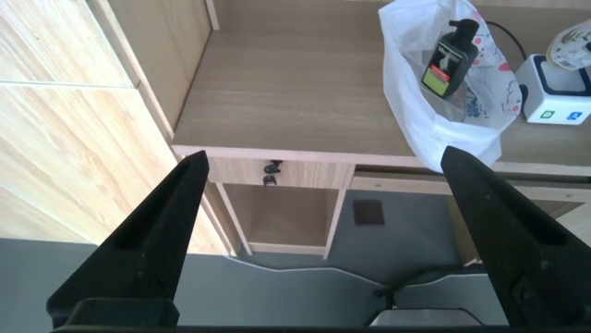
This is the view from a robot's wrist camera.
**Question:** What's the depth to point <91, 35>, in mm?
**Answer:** 365 mm

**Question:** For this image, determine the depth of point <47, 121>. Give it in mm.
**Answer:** 504 mm

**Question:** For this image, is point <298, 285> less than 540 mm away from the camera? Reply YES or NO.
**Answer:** NO

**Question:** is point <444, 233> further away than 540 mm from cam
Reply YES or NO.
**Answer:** YES

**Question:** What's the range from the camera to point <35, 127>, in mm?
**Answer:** 518 mm

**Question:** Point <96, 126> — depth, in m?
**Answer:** 0.508 m

